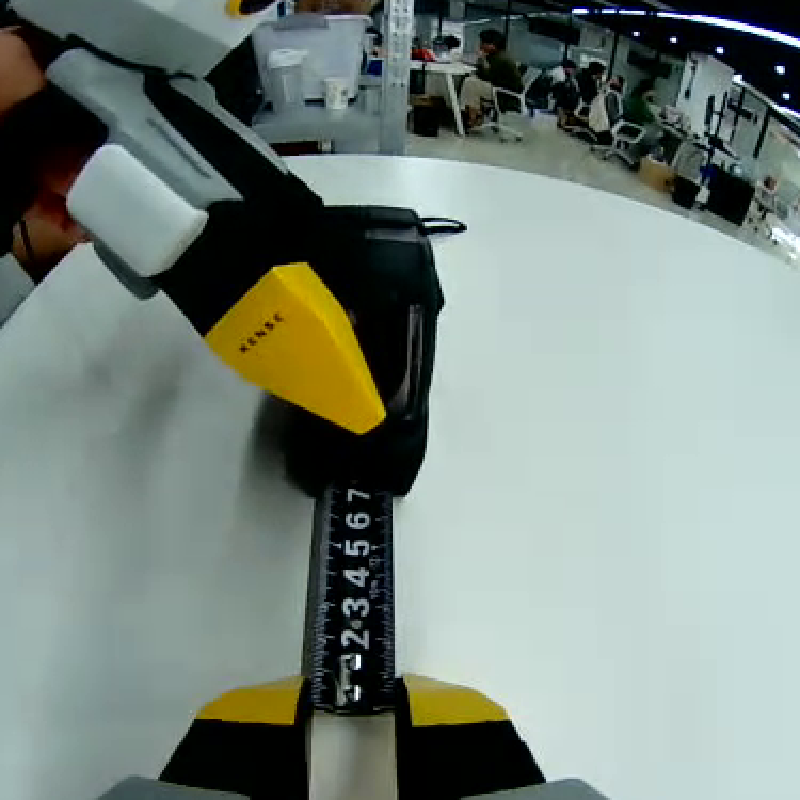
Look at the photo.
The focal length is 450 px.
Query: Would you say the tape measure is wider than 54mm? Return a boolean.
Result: false
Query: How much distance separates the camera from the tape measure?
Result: 126mm
